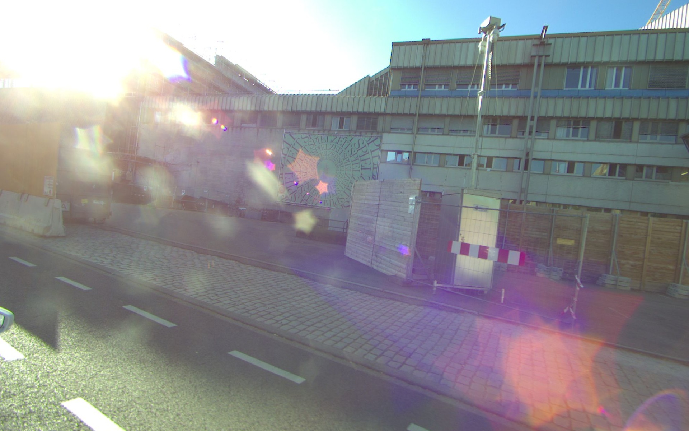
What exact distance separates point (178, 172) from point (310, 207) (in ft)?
52.3

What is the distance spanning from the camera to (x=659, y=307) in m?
9.15

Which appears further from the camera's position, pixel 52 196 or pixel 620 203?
pixel 620 203

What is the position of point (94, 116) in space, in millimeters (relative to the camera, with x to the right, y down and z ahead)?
(-29365, -12224, 41366)

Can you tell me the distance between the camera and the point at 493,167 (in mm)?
27008

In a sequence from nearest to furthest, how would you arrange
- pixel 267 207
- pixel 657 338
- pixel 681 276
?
pixel 657 338, pixel 681 276, pixel 267 207

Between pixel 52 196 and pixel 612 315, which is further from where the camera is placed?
pixel 52 196

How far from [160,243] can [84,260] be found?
3549mm

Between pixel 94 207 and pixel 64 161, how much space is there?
181 centimetres

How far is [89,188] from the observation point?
517 inches

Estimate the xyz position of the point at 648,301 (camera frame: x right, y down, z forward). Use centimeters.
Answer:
(844, 206, 986)

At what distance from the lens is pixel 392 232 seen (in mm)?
9465

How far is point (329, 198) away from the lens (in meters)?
31.2

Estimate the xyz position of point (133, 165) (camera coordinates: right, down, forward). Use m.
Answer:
(-23.62, -6.36, 39.36)

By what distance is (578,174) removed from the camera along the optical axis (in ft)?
82.5

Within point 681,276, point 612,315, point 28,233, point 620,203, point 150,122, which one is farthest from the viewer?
point 150,122

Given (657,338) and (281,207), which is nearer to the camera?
(657,338)

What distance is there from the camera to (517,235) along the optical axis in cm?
1375

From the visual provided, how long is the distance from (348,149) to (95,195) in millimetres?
20597

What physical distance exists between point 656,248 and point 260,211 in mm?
26009

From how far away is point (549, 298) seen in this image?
8769mm

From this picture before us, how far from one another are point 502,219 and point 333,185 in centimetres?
1902

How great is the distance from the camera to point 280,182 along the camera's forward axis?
3300 cm
